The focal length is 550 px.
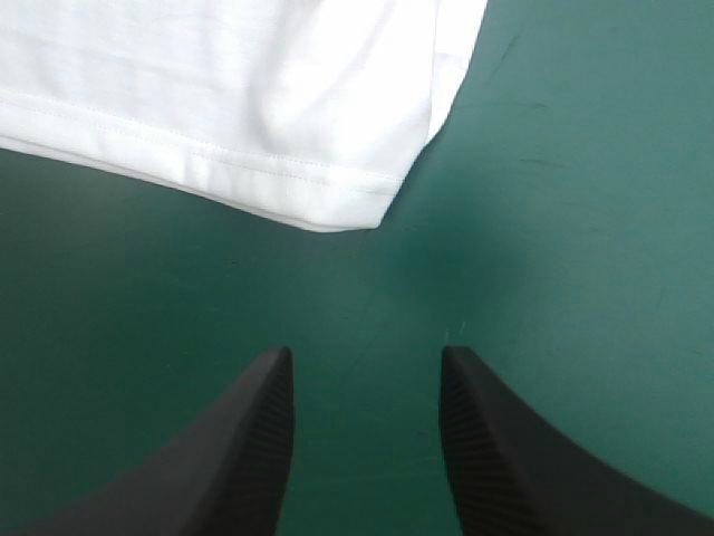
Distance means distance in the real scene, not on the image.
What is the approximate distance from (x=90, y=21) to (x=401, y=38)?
5.33 inches

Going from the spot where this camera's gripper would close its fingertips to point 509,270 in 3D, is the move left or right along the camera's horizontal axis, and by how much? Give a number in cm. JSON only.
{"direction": "right", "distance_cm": 6.1}

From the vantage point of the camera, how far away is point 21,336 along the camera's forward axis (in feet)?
0.877

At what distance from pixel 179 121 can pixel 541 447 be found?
20.9cm

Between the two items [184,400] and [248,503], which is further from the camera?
[184,400]

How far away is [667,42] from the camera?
207 millimetres

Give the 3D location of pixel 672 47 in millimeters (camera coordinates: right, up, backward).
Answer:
(117, 72, -207)

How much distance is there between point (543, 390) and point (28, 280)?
23.9 cm

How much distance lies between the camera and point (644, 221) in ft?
0.708

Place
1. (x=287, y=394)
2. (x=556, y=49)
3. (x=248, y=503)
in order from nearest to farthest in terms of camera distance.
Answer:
(x=248, y=503) < (x=287, y=394) < (x=556, y=49)

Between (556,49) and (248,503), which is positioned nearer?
(248,503)

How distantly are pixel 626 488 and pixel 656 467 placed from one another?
18.9 centimetres

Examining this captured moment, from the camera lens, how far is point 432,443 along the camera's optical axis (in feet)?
0.789

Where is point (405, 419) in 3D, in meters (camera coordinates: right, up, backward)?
(0.021, -0.078, -0.241)

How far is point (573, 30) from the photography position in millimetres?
212

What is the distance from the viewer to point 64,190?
25.5cm

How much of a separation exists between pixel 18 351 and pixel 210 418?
22.9 centimetres

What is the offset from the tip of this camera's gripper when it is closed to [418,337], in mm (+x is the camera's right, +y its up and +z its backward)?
(25, -9, -114)

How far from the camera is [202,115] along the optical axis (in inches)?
9.38

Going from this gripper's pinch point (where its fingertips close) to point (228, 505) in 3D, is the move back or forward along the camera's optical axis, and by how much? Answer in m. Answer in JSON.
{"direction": "back", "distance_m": 0.051}

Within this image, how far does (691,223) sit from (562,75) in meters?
0.075

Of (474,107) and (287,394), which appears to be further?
(474,107)

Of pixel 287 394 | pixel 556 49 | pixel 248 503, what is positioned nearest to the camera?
pixel 248 503

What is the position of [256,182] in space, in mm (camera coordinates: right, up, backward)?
(-43, 25, -236)

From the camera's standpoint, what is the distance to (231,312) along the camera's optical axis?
24.9cm

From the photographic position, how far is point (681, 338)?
219 mm

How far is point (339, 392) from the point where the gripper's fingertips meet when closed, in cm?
12.8
